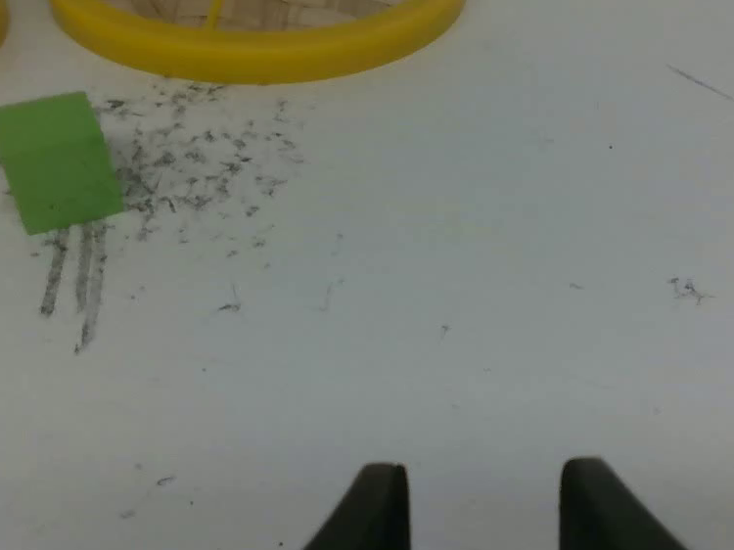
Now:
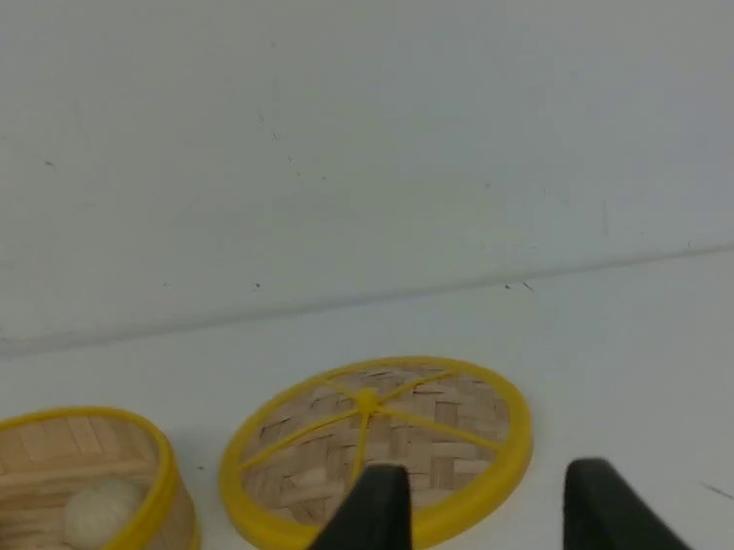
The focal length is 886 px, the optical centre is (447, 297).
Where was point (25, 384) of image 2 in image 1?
out of view
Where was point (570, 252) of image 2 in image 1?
out of view
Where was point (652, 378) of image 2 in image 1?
out of view
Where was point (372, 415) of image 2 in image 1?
out of view
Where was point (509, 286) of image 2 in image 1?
out of view
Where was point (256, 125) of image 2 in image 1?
out of view
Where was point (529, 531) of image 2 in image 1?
[445, 84]
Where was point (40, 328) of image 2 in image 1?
out of view
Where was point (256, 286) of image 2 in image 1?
out of view
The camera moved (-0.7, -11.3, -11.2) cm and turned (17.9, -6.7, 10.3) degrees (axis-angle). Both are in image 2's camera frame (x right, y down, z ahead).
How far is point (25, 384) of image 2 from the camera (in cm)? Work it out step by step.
Match in image 1: out of view, so can't triangulate
Estimated depth ~ 83.3 cm
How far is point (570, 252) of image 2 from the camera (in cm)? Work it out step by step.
Match in image 1: out of view, so can't triangulate
Estimated depth ~ 85.2 cm
